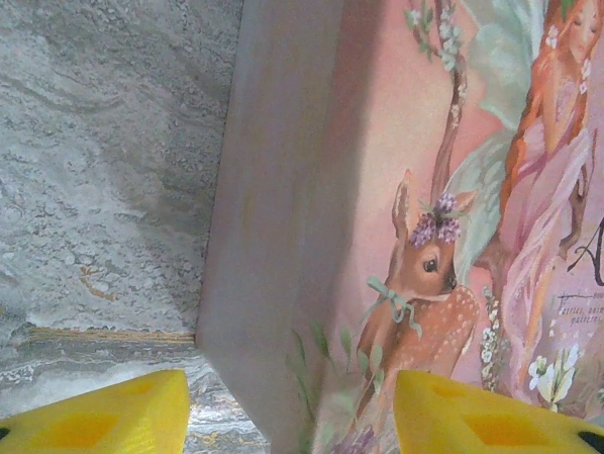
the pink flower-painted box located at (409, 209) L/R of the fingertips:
Right.
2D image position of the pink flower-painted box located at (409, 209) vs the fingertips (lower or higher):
Higher.
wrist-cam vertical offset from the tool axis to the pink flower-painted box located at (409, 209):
Up 3.9 centimetres.
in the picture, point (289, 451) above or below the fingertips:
Below.
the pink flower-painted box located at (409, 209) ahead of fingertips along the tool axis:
1.9 centimetres.
